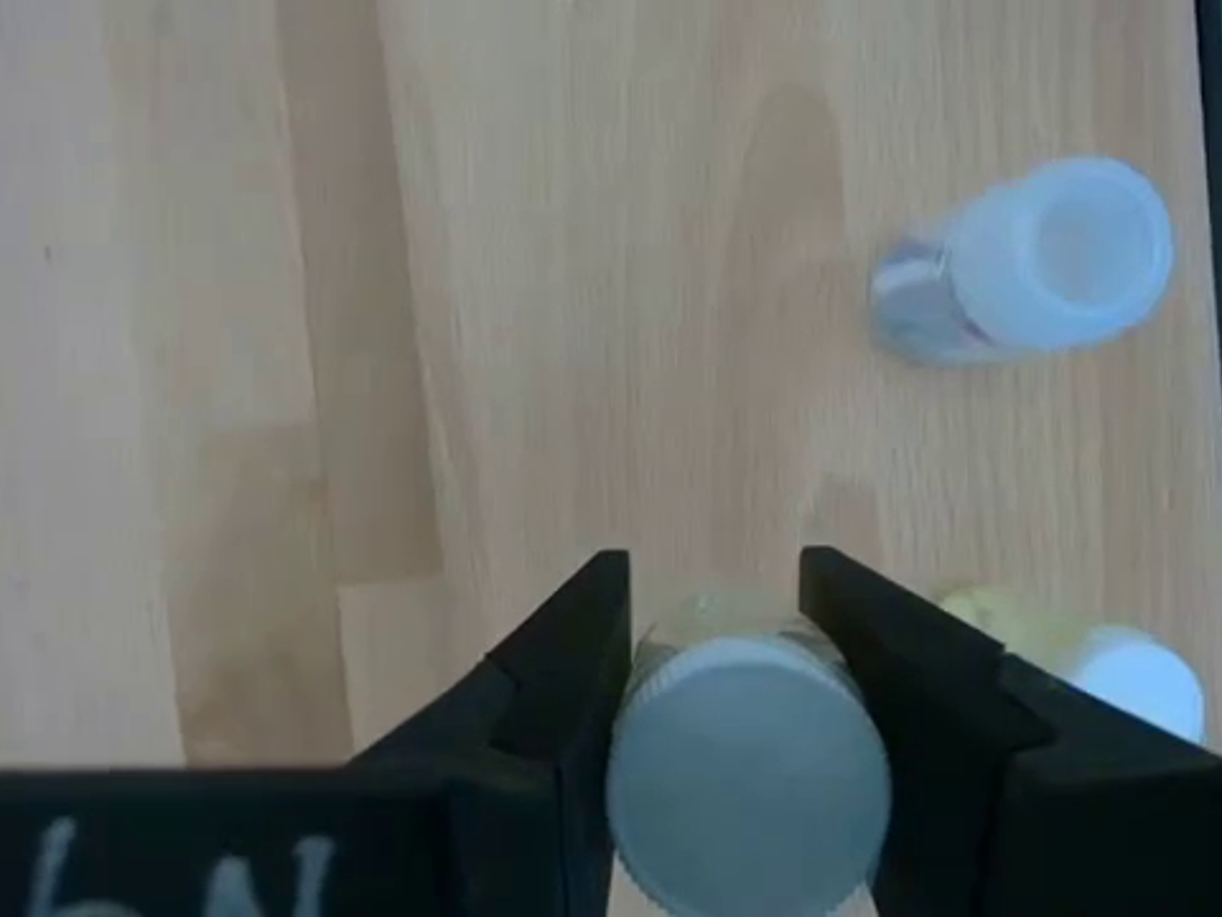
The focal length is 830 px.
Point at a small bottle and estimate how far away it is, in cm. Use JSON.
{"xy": [1037, 271], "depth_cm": 14.3}
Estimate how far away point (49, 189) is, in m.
0.23
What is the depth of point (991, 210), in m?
0.15
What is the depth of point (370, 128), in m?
0.23
